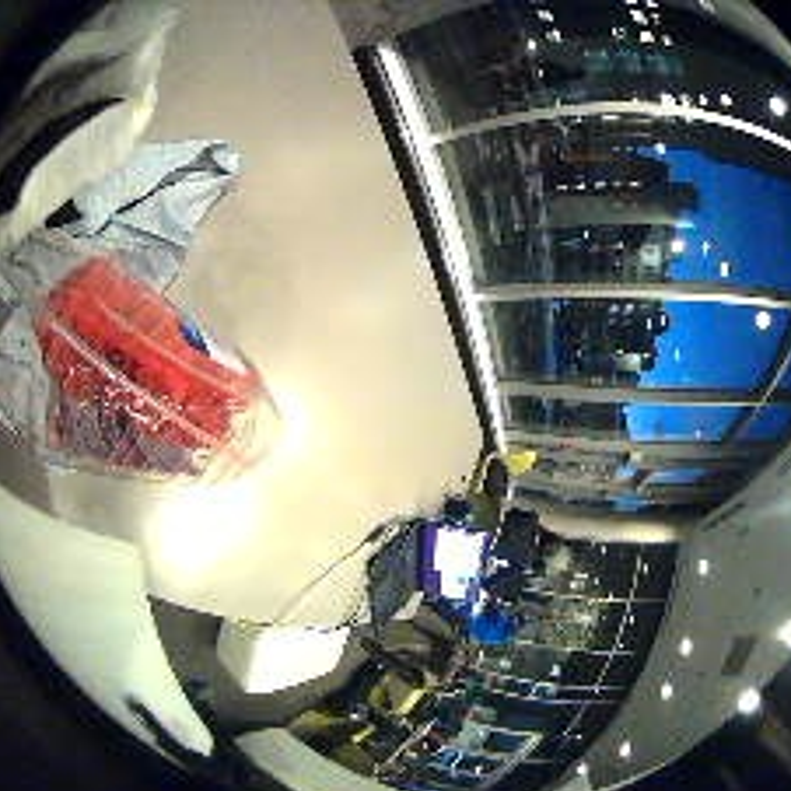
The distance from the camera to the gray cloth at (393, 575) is 25.1 inches.
